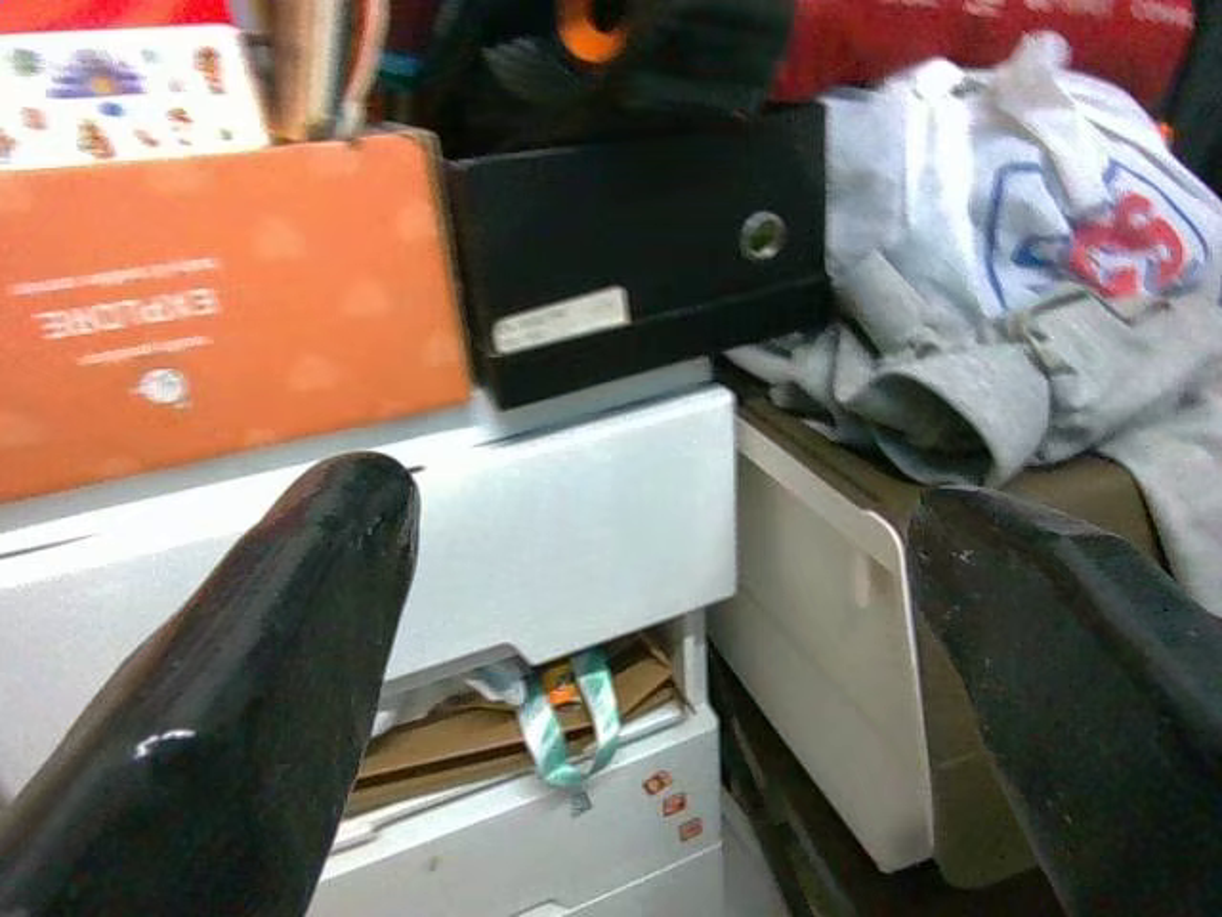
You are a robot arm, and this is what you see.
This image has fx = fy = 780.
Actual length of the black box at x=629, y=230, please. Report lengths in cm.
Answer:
19.0 cm.
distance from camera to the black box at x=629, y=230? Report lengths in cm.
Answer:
37.1 cm.
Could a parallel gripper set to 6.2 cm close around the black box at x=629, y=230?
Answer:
Nope.
